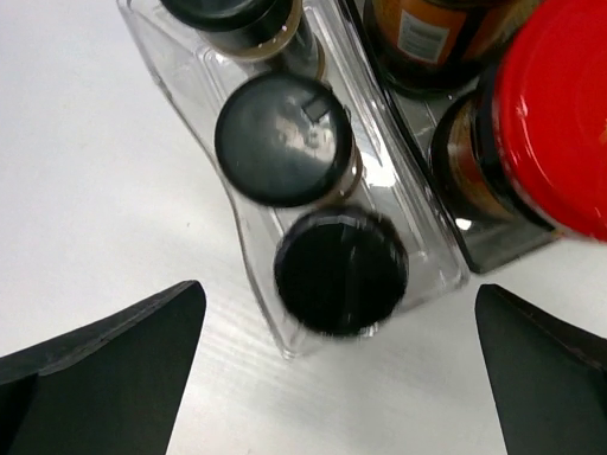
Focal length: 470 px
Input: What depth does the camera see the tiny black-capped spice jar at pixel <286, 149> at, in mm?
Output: Approx. 134 mm
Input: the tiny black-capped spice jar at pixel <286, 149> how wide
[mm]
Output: Approx. 40 mm
